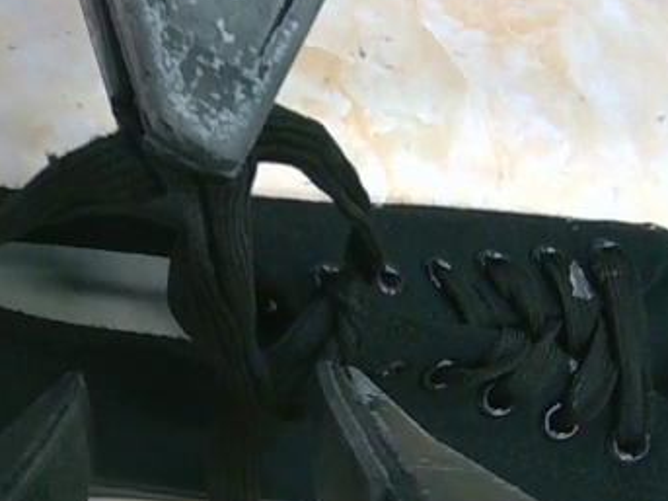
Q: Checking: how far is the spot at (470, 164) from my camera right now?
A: about 27.7 centimetres
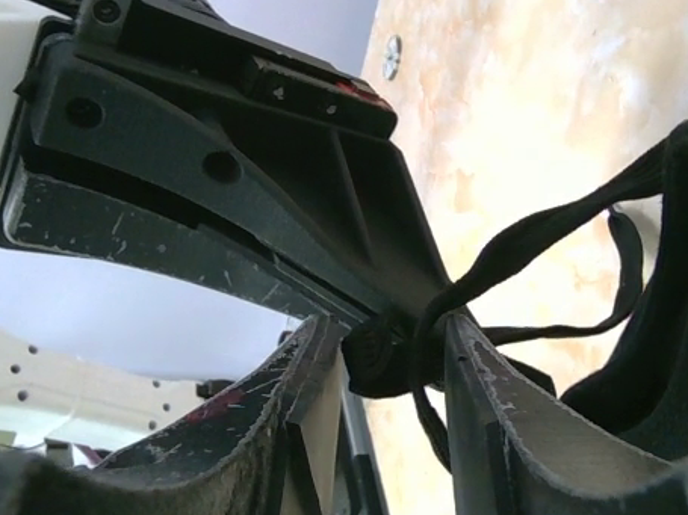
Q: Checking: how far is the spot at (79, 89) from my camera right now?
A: about 14.8 centimetres
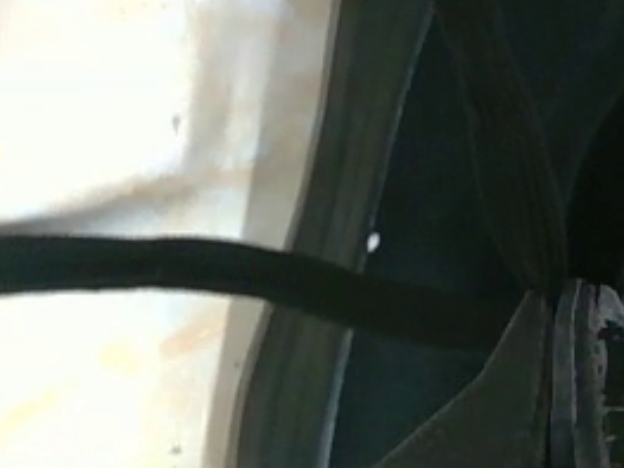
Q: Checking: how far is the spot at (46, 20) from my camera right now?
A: about 18.7 centimetres
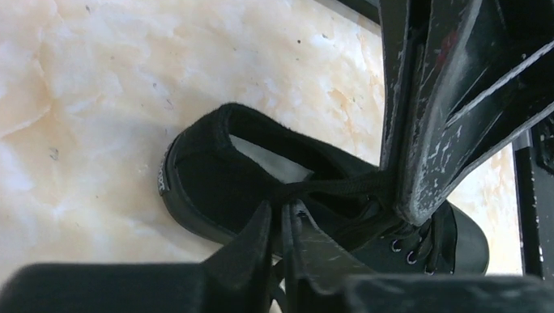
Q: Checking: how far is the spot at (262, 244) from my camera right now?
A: about 9.8 centimetres
